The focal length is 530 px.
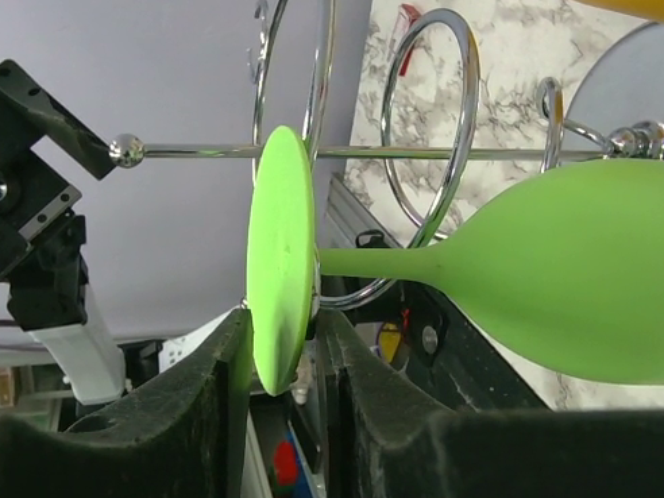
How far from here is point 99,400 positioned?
0.609 m

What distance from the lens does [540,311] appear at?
16.1 cm

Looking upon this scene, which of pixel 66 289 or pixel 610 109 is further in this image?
pixel 66 289

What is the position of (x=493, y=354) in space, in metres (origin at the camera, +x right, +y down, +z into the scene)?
(0.145, 0.095, 0.484)

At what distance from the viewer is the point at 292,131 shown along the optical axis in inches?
5.36

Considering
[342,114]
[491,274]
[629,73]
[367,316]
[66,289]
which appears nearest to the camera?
[491,274]

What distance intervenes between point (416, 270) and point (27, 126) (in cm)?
30.1

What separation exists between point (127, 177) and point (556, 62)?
0.588 m

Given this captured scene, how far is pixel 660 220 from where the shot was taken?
15.6 centimetres

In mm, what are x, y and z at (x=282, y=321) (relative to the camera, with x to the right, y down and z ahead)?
(-13, 19, 135)

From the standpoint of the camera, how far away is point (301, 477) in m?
2.376

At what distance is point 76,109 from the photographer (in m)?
0.696

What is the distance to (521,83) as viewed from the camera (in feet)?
1.441

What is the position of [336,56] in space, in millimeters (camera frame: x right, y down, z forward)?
(6, -279, 769)

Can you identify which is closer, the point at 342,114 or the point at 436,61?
the point at 436,61

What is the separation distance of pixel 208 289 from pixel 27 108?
23.10 inches

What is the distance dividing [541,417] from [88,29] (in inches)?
29.89

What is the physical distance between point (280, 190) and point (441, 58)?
0.461 m

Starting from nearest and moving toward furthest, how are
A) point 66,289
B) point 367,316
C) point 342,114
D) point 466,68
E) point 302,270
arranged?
point 302,270, point 466,68, point 66,289, point 367,316, point 342,114

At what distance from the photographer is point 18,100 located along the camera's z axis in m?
0.325

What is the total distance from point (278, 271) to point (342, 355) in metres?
0.044

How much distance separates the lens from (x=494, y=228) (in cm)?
16.7

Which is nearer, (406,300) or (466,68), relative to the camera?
(466,68)
